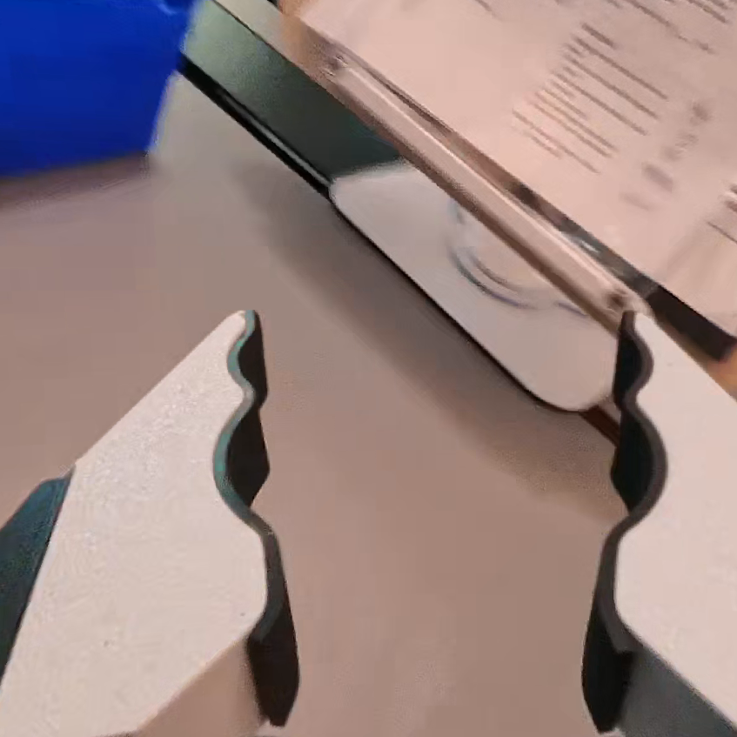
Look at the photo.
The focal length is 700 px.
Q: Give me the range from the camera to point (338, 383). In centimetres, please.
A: 36.5 centimetres.
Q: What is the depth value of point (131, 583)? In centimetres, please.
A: 7.8 centimetres.
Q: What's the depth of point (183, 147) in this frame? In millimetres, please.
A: 465 millimetres.
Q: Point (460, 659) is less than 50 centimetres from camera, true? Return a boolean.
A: True
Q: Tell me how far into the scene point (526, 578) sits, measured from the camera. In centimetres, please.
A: 31.7 centimetres.
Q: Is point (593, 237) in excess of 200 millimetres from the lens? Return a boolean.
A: True
